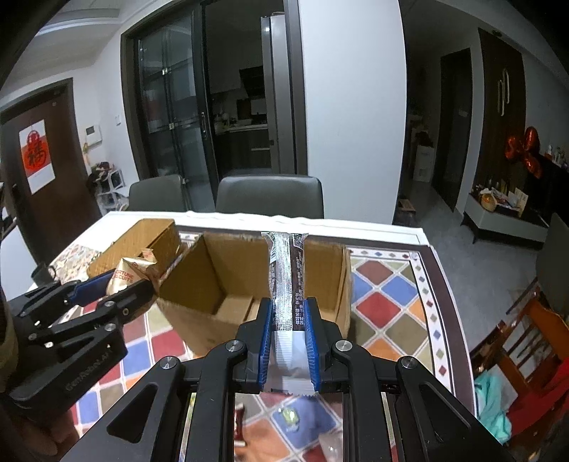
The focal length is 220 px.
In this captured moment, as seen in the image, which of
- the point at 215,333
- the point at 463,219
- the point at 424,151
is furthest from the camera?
the point at 424,151

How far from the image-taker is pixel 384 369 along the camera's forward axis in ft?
0.22

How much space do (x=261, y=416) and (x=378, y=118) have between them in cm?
135.7

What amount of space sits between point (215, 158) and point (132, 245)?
126.6cm

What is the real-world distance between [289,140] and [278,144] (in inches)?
5.88

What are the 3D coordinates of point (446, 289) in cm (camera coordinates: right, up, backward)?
(34.9, -9.9, -38.3)

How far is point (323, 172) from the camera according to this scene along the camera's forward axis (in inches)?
51.45

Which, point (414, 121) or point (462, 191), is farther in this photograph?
point (414, 121)

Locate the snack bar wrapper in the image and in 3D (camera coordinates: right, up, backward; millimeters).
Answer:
[288,284], at (0, -22, -119)

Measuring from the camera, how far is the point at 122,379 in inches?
10.01

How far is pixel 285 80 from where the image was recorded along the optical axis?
3.605ft

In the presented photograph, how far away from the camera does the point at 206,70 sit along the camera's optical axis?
3.690 feet

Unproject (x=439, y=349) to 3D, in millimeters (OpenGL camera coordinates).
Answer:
(263, -182, -280)

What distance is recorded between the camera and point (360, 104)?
3.280 ft

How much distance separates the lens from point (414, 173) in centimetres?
285.7

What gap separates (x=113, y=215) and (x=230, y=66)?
3.16m

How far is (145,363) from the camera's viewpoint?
291 millimetres

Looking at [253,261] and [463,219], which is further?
[463,219]
